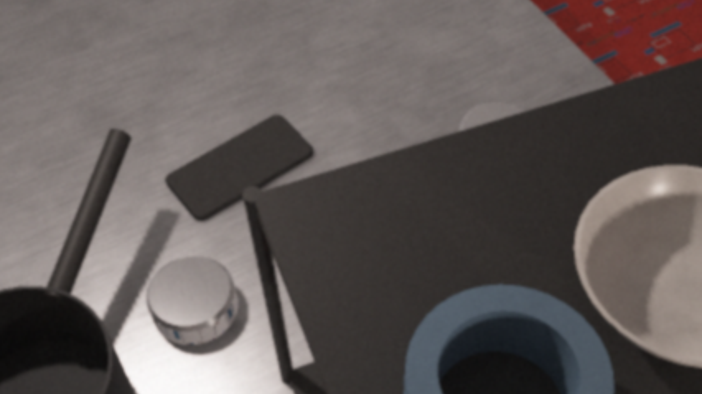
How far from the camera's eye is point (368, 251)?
0.58 meters

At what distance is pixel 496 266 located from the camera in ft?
1.87

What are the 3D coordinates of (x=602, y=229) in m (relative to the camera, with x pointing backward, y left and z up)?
(-0.558, -0.157, -0.021)

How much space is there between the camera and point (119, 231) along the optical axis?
944 millimetres

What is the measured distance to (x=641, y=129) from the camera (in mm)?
635

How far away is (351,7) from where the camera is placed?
3.755ft

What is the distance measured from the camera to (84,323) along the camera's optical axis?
32.26 inches

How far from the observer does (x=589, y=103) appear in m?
0.65

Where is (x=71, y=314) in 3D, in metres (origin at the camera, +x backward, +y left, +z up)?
(-0.815, 0.254, -0.107)

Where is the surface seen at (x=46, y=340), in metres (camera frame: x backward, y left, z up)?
(-0.862, 0.293, -0.139)

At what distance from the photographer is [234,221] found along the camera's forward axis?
948mm

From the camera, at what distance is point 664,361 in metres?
0.53
